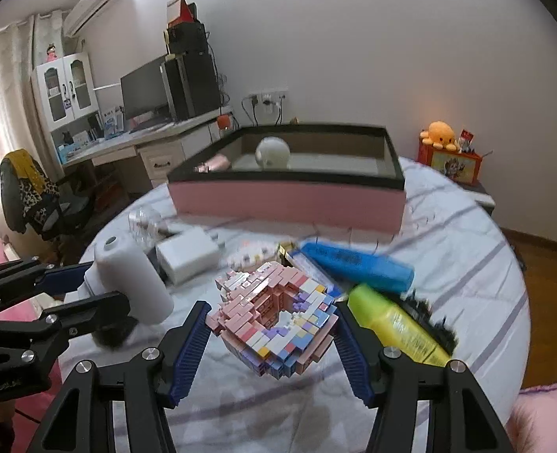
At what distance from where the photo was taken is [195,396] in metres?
0.116

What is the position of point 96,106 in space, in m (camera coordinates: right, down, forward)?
(-1.718, -1.207, 1.629)

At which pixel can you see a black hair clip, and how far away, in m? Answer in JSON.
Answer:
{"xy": [442, 335], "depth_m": 0.119}

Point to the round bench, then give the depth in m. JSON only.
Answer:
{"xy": [470, 259], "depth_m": 0.180}

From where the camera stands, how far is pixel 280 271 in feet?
0.384

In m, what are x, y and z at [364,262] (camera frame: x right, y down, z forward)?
(0.063, 0.026, 0.168)

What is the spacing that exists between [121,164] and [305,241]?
2.488 meters

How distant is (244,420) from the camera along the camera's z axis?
0.336 ft

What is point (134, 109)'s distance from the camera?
4.537 ft

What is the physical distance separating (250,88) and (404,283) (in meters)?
1.446

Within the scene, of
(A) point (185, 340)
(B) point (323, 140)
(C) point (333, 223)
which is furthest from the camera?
(B) point (323, 140)

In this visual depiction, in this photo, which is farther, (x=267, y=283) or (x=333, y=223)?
(x=333, y=223)

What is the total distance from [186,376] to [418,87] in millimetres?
1422

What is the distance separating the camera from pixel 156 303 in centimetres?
13.2

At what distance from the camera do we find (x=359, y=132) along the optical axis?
0.395 meters

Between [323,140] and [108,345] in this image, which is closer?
[108,345]

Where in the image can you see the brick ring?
[274,318]

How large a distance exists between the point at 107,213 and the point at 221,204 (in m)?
2.270

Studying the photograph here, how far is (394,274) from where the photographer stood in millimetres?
150

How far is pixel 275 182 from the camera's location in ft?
0.804
